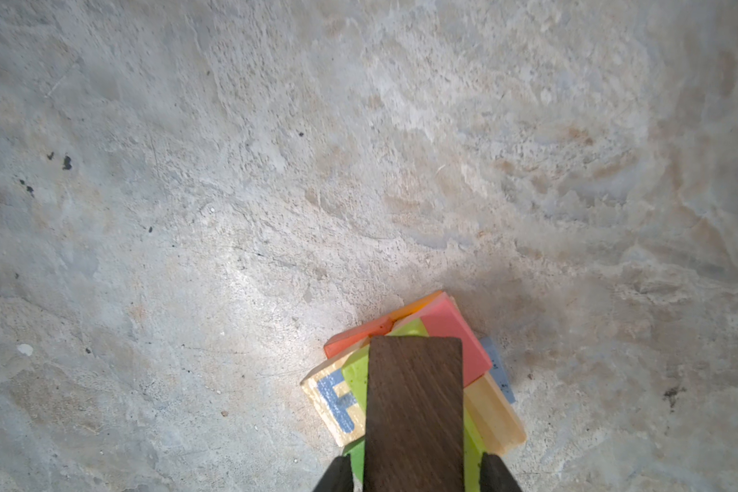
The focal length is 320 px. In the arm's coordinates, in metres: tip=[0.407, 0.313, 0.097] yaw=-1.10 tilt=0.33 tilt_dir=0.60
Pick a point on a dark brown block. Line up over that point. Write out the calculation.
Dark brown block: pixel (414, 394)
Going straight down, the gripper lands at: (410, 477)
Offset right in the image ≈ 0.001 m
Offset up in the image ≈ 0.020 m
Image right, in the arm's axes = (cos(yaw), sin(yaw)) = (cos(-1.10), sin(-1.10)) = (0.454, -0.891)
Image up, in the arm's axes = (-sin(yaw), cos(yaw)) = (0.891, 0.454)
Move = offset right × image right + offset up × image up = 0.001 × (0.454, -0.891) + 0.020 × (0.891, 0.454) = (0.018, 0.008) m
Goal = tip + move = (0.407, 0.313) + (0.018, 0.008) = (0.425, 0.321) m
Length of the move = √(0.018² + 0.008²) = 0.01970 m
Lined up already (within 0.02 m)? 0.01970 < 0.02, so yes
